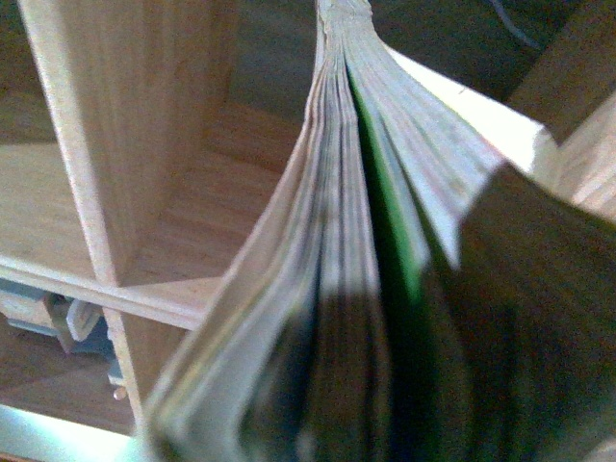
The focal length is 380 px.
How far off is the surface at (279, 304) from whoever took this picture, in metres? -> 0.064 metres
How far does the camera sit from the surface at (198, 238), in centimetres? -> 35.5 centimetres
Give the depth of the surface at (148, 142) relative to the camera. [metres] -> 0.286 metres
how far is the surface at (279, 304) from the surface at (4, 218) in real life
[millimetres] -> 363 millimetres
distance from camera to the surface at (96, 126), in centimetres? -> 21.2 centimetres
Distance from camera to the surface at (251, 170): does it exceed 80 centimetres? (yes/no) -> No
